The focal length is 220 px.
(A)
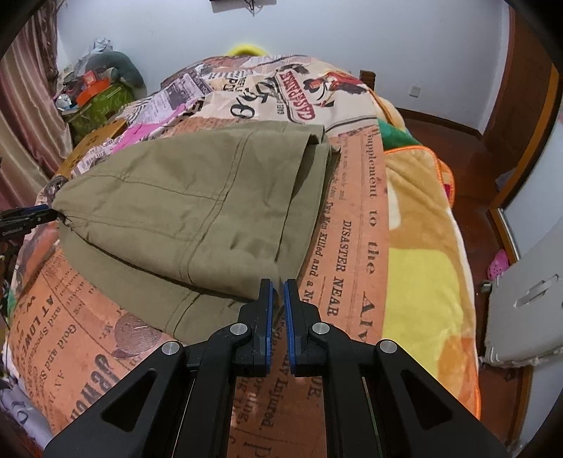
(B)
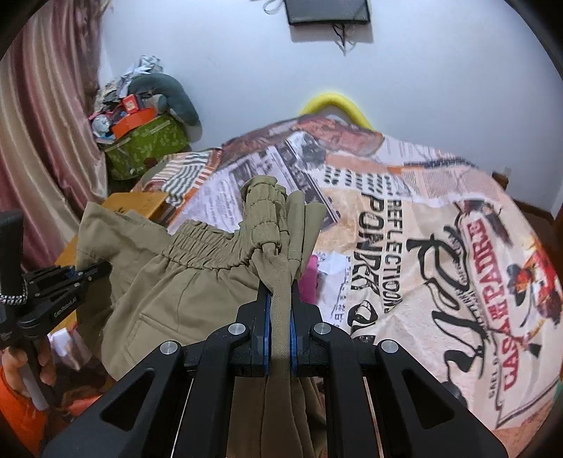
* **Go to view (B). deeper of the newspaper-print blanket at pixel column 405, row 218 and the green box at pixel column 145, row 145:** The green box.
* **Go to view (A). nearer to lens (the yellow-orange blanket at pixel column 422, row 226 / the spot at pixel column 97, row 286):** The spot at pixel column 97, row 286.
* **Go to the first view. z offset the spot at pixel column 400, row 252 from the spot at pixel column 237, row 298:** 2.5 inches.
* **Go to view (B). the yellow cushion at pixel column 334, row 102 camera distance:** 37.9 inches.
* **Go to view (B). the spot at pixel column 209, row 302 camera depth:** 6.4 inches.
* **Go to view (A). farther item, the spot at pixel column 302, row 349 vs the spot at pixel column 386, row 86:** The spot at pixel column 386, row 86.
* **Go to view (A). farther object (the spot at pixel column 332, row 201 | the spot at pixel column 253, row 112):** The spot at pixel column 253, row 112.
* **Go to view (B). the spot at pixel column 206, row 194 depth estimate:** 16.1 inches.
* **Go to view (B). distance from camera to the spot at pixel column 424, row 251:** 9.4 inches.
